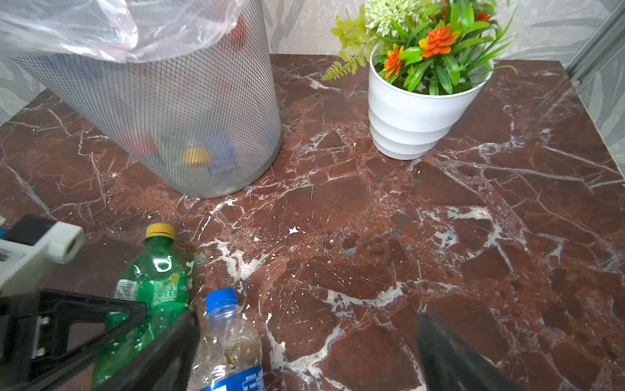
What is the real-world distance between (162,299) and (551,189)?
48.3 centimetres

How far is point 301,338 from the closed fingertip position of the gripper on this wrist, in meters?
0.163

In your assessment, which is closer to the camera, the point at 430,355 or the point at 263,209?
the point at 430,355

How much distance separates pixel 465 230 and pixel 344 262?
15.3 centimetres

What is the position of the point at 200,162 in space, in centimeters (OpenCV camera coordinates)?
(-12.6, -3.9, 26.7)

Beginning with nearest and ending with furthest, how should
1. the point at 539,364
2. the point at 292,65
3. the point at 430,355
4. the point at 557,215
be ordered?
the point at 430,355
the point at 539,364
the point at 557,215
the point at 292,65

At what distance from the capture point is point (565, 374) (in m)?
0.197

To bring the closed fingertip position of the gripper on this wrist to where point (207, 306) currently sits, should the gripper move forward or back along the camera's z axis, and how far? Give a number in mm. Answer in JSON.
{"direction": "forward", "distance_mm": 127}

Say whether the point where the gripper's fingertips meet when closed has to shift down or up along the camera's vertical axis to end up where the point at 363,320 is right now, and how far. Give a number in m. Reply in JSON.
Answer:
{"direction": "down", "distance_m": 0.072}

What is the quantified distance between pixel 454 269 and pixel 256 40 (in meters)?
0.324

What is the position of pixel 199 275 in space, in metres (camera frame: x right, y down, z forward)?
(-0.131, 0.091, 0.275)

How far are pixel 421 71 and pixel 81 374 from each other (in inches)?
18.36

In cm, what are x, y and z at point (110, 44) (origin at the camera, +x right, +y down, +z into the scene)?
(-12.2, -9.0, 13.9)

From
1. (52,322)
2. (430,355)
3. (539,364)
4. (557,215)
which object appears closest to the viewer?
(430,355)

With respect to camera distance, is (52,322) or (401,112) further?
(401,112)

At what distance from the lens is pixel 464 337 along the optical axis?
21.8cm

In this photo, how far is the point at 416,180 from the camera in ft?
1.015

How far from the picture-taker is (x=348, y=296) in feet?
0.807

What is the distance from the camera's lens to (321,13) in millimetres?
454

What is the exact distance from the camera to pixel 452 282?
0.243 meters

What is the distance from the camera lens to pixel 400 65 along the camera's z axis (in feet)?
0.774

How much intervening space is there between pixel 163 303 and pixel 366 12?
383mm

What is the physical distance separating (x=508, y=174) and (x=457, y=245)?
0.132m

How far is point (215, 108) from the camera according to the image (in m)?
0.229

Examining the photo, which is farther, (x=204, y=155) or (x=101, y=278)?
(x=101, y=278)

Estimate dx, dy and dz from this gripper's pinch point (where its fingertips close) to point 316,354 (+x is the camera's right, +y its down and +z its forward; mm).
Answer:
(14, 98, 129)

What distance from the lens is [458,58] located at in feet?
0.696
